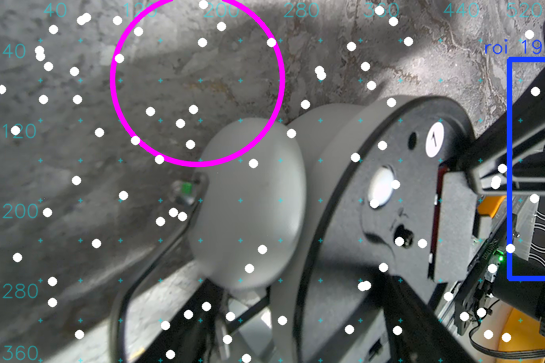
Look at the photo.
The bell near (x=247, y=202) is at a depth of 67 mm.
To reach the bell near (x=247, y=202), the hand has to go left.
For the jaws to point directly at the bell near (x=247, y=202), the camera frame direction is up.
